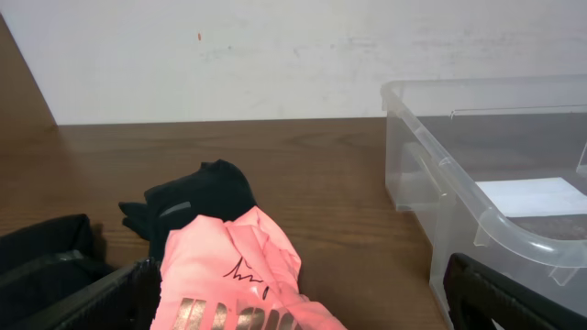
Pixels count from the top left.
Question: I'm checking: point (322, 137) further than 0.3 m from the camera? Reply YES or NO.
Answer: YES.

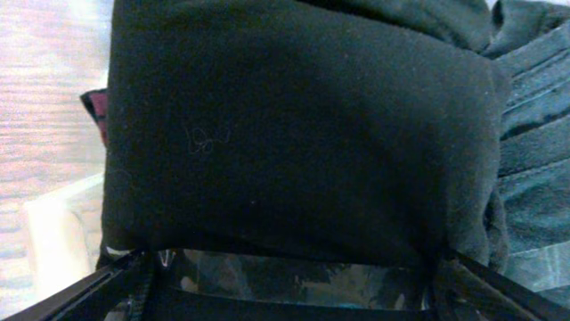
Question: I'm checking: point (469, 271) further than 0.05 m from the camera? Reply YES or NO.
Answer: YES.

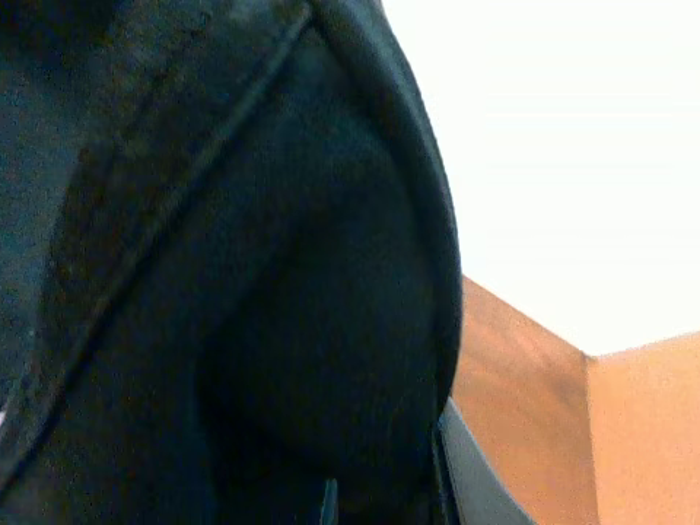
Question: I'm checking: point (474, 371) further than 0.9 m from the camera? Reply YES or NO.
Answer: NO.

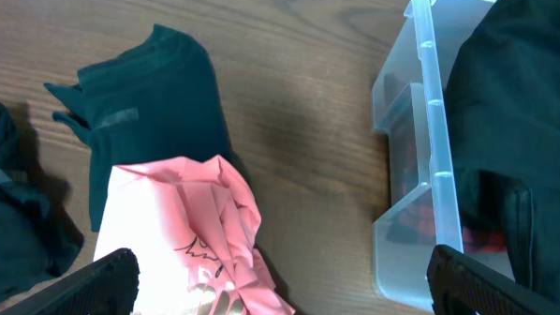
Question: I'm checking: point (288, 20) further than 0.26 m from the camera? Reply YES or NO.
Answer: YES.

